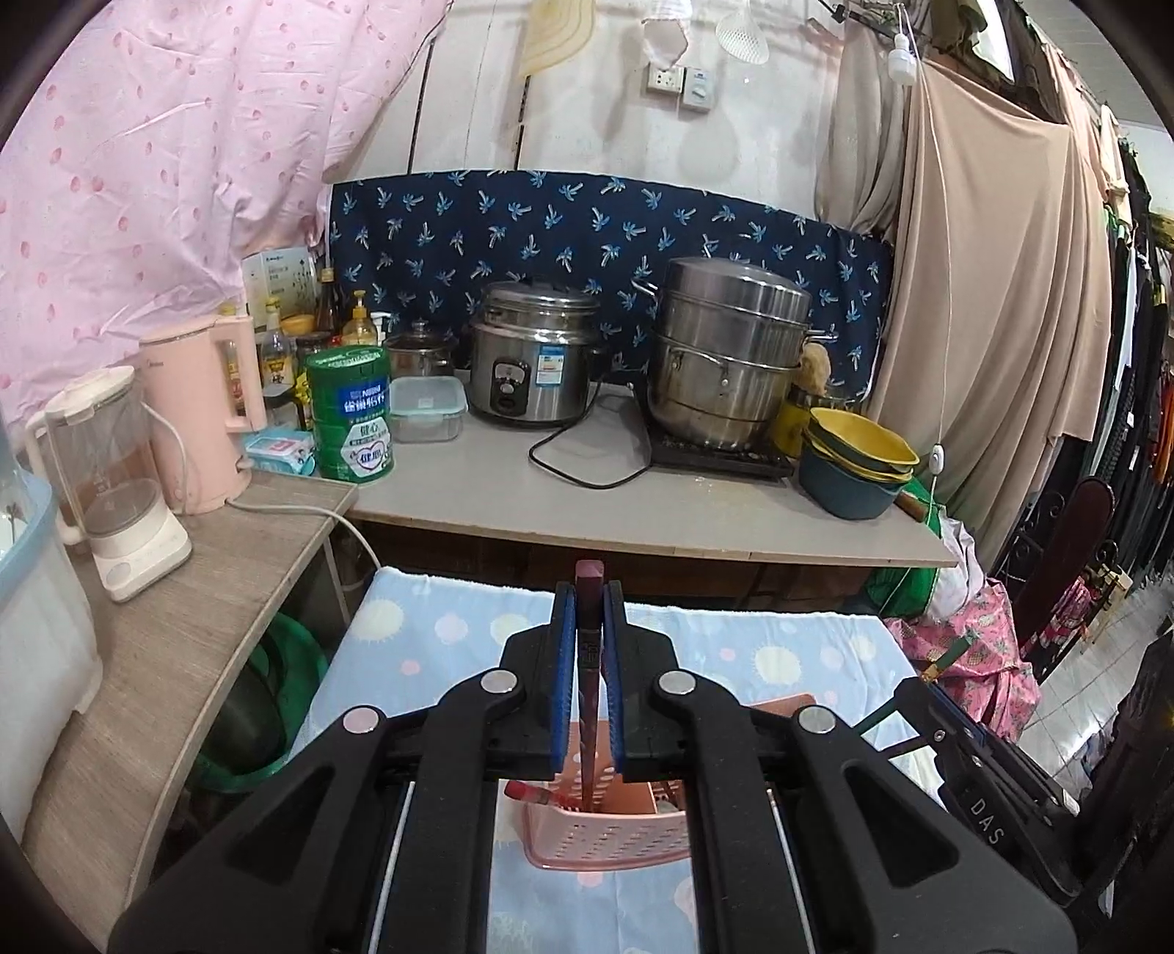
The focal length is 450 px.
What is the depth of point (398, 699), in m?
0.349
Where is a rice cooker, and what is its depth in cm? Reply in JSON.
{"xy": [533, 364], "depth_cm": 78.7}
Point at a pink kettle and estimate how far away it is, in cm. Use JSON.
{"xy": [210, 412], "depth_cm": 41.9}
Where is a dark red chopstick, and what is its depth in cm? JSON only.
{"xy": [589, 646], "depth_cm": 12.1}
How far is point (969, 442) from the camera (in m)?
0.964
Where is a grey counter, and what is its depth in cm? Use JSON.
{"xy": [661, 507], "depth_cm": 68.6}
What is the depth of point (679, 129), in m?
0.887
